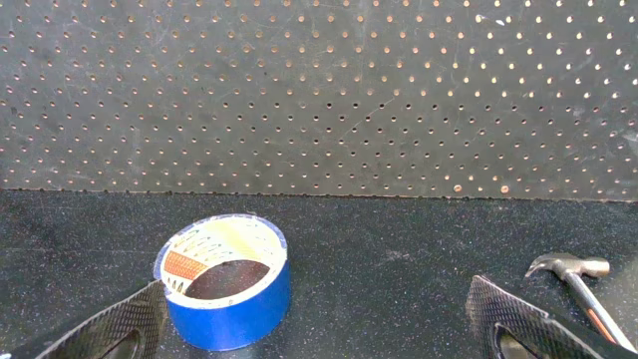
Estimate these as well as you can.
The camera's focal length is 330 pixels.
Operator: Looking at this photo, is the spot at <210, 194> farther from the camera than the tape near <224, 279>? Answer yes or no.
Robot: Yes
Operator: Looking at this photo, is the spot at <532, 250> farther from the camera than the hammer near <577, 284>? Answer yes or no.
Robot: Yes
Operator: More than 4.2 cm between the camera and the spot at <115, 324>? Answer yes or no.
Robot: Yes
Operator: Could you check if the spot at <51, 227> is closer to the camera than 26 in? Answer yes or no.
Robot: Yes
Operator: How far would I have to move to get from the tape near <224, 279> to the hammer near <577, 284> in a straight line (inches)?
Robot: About 10.9 in
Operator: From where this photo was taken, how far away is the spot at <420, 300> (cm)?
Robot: About 25.6 cm
